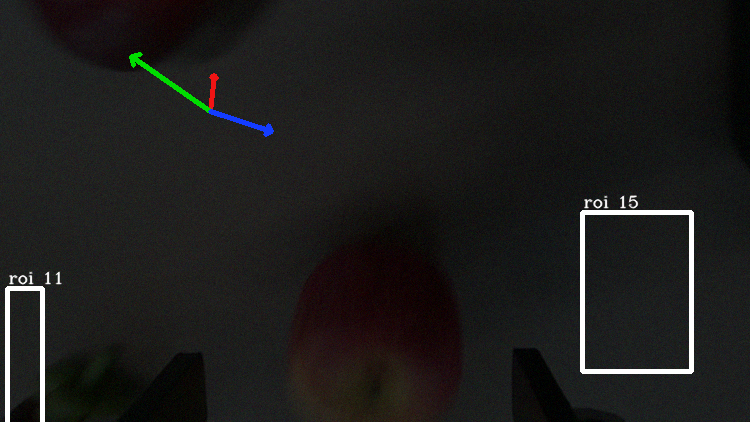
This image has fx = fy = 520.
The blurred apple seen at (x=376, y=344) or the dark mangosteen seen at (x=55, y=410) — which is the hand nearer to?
blurred apple
